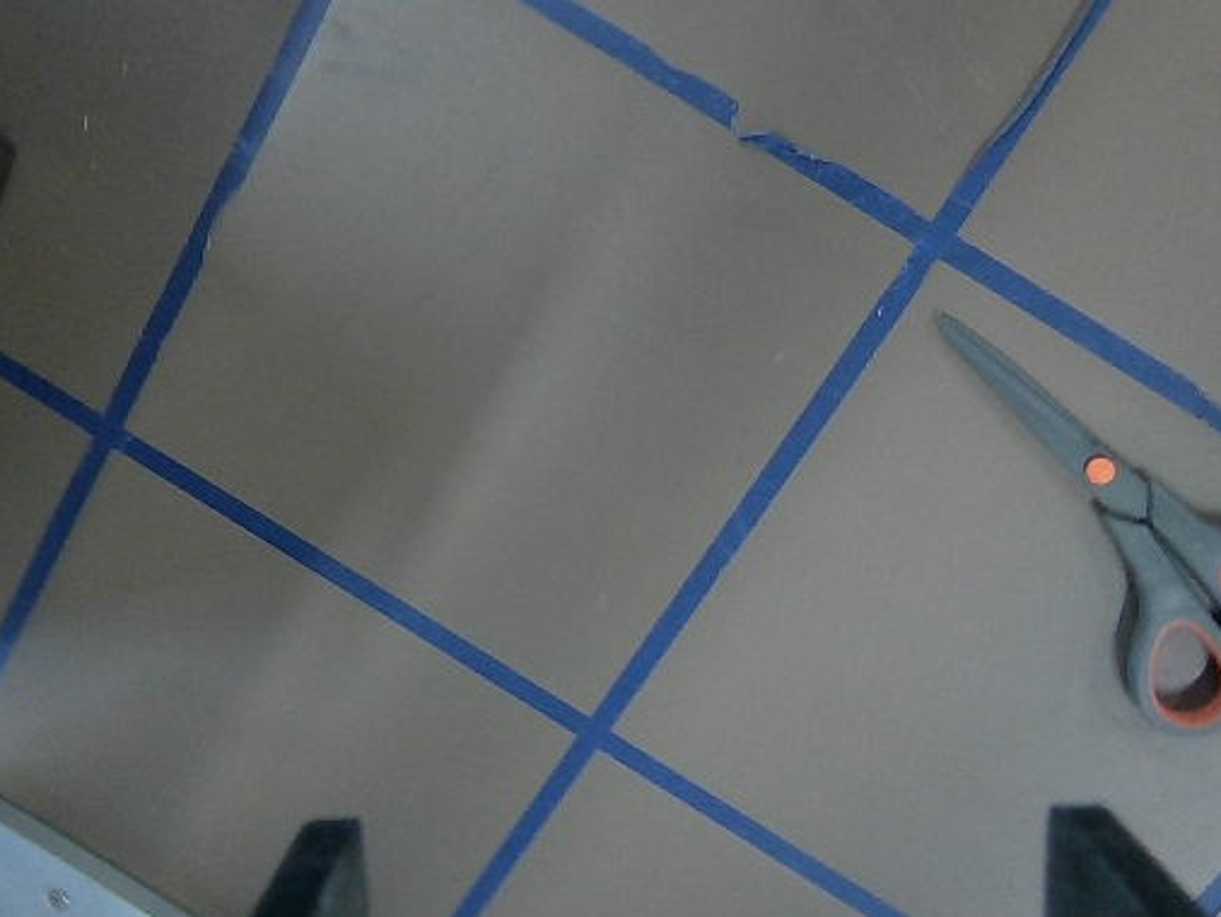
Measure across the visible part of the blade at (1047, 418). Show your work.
True span ≈ 10.5 cm
Edge pixels: (940, 311), (1143, 514)
Span in the image = sqrt((1143 - 940)^2 + (514 - 311)^2) = 287 px
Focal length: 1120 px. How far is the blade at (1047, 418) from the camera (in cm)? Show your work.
Depth = focal length * true span / span in the image = 1120 * 10.5 / 287 = 41.0 cm
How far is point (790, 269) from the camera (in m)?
0.411
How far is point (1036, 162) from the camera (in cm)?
39.0
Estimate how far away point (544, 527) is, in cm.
44.9
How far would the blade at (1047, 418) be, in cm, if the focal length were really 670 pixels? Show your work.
Depth = focal length * true span / span in the image = 670 * 10.5 / 287 = 24.5 cm
